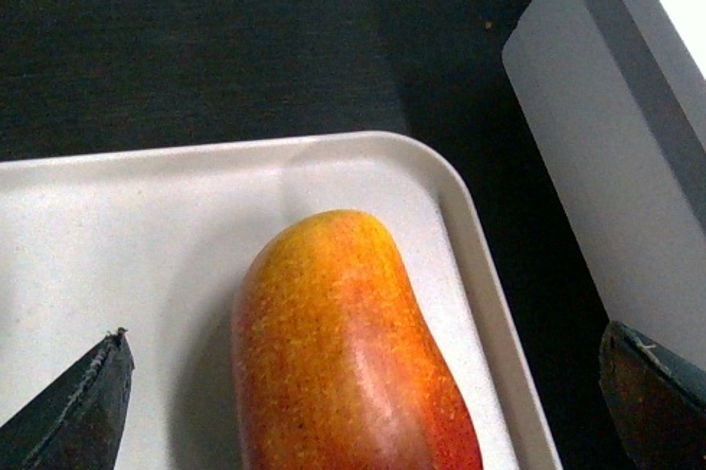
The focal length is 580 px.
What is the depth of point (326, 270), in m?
0.146
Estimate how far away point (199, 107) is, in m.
0.233
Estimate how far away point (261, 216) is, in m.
0.210
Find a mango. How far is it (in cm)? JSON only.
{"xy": [349, 385], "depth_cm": 12.8}
